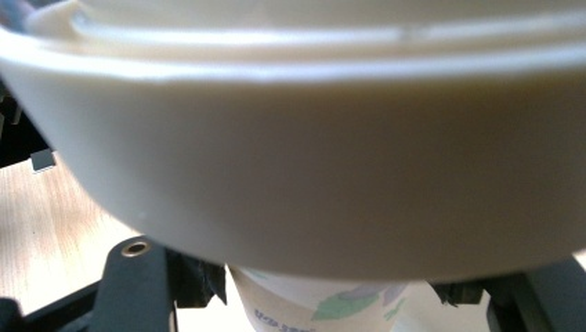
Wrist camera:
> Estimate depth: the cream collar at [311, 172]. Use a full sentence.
The distance from the camera to the cream collar at [311, 172] is 49 mm.
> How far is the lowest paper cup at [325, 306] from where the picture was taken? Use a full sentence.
The lowest paper cup at [325, 306] has a depth from the camera of 77 mm.
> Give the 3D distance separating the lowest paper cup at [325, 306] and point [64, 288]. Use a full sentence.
A straight line from the lowest paper cup at [325, 306] to point [64, 288] would be 227 mm long.
